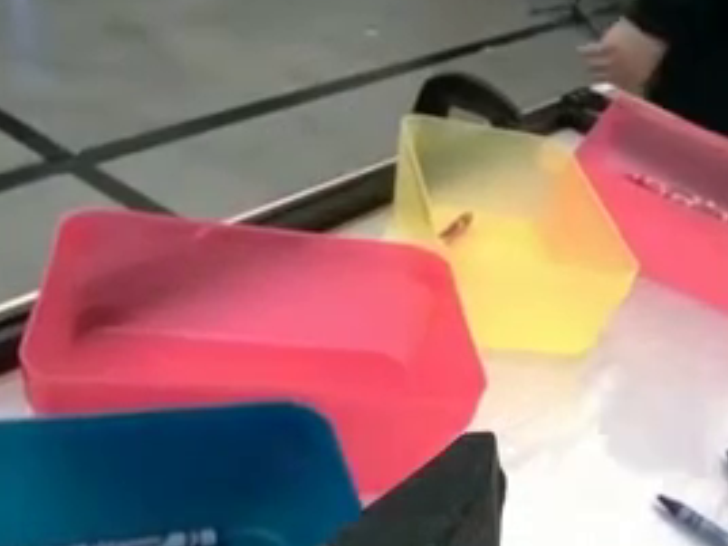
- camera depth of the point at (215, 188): 1.94 m
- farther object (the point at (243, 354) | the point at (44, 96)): the point at (44, 96)
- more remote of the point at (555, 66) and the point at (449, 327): the point at (555, 66)
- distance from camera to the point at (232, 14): 2.79 m
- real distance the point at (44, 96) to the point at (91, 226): 1.82 m
